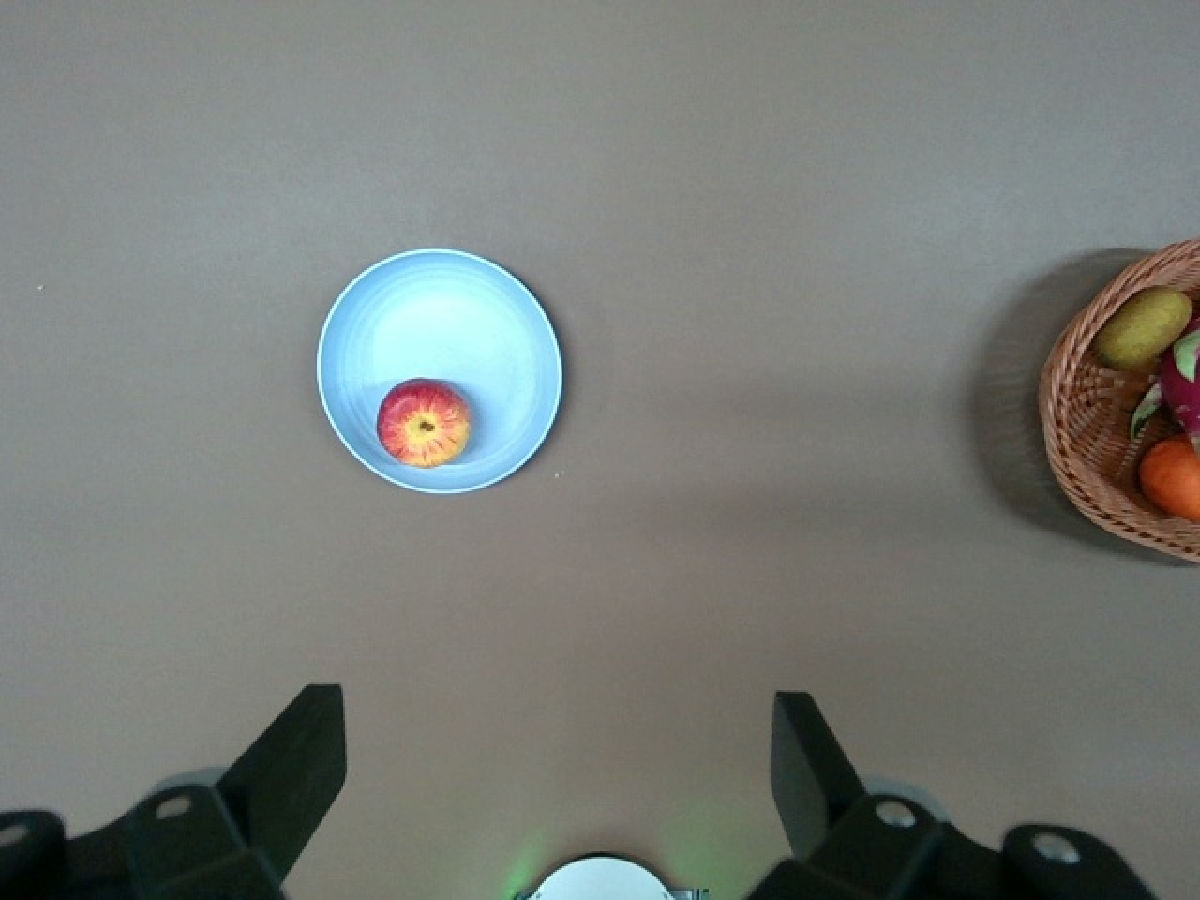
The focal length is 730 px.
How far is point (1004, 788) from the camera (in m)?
0.708
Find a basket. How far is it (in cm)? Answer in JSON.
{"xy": [1090, 398], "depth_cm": 60.4}
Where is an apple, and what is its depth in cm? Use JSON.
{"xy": [422, 426], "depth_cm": 56.5}
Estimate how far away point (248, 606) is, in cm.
66.0
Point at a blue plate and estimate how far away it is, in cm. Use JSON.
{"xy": [426, 314], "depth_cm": 60.3}
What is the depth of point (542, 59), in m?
0.567
